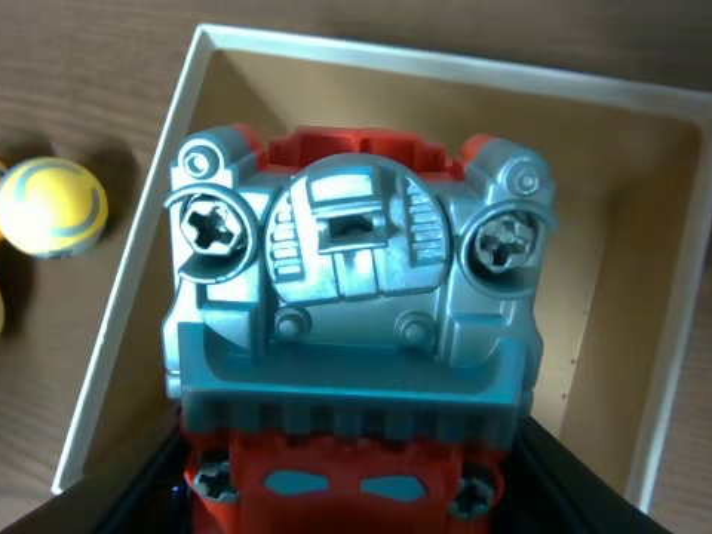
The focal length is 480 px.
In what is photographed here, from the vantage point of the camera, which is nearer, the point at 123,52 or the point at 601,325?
the point at 601,325

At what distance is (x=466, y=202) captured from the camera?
0.071 meters

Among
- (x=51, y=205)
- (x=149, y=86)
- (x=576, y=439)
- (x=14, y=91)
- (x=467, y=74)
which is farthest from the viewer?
(x=14, y=91)

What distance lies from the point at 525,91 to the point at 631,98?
0.033 meters

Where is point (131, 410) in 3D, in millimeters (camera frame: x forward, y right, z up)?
(192, -91, -58)

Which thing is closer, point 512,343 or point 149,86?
point 512,343

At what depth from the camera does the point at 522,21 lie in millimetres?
262

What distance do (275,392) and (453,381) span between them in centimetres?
2.6

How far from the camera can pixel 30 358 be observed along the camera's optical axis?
29.6cm

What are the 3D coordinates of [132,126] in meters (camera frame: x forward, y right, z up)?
(0.302, -0.143, 0.090)

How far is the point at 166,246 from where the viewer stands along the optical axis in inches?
7.30

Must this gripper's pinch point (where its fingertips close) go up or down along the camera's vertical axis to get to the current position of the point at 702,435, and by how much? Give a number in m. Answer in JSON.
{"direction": "down", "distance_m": 0.042}

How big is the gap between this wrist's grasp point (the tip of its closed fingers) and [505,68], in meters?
0.135

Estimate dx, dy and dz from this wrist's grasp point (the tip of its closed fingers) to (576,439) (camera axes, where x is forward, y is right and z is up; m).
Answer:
(0.114, 0.098, -0.040)

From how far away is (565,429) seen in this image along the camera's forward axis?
0.225 meters

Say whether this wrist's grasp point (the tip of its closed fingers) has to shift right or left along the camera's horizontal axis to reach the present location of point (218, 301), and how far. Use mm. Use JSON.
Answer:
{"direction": "left", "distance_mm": 17}

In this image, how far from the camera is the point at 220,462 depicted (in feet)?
0.241

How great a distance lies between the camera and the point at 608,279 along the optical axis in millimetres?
224

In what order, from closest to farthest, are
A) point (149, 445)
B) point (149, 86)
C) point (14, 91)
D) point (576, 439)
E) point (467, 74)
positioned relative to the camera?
1. point (149, 445)
2. point (467, 74)
3. point (576, 439)
4. point (149, 86)
5. point (14, 91)

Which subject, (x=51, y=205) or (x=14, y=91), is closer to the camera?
(x=51, y=205)

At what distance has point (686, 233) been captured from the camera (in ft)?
0.503

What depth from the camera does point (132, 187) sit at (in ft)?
0.973

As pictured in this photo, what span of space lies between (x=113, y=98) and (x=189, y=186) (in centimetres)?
29.0

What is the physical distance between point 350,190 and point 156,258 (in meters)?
0.137

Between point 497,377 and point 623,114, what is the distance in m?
0.137

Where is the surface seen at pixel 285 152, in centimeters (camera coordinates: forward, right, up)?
(8.6, -1.3, 2.1)

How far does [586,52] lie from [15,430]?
0.398 m
